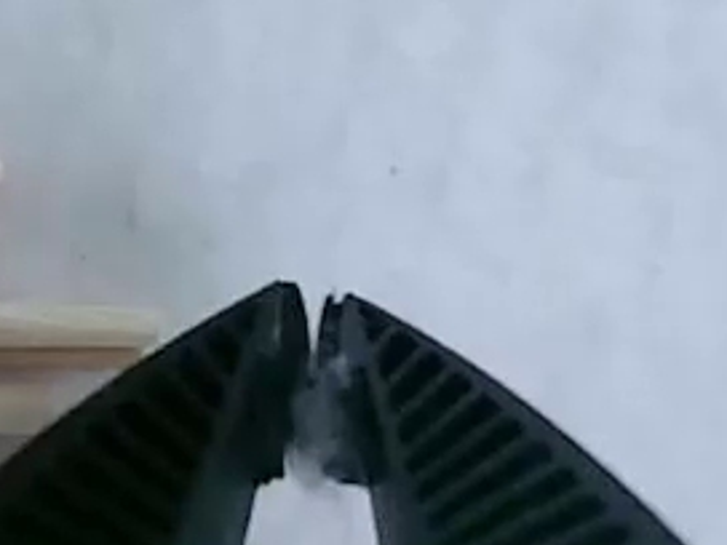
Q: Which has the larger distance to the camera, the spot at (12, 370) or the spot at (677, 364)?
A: spot at (677, 364)
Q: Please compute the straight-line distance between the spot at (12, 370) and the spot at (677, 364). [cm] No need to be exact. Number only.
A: 10
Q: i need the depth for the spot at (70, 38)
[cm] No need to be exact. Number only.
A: 17
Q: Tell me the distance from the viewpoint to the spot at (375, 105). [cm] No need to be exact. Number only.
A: 18
